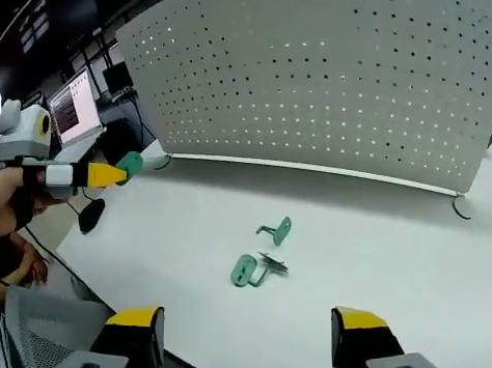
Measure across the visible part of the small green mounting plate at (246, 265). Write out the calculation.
Physical span ≈ 4.5 cm
Edge pixels: (237, 286), (250, 255)
Apparent span = √((250 - 237)² + (286 - 255)²) = 34 px
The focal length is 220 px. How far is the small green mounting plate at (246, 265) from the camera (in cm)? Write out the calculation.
Distance = focal length · physical span / apparent span = 220 · 4.5 / 34 = 29.1 cm
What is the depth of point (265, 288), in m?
0.26
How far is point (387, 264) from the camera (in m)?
0.24
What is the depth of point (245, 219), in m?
0.35
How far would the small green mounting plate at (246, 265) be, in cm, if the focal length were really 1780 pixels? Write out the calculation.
Distance = focal length · physical span / apparent span = 1780 · 4.5 / 34 = 235.6 cm
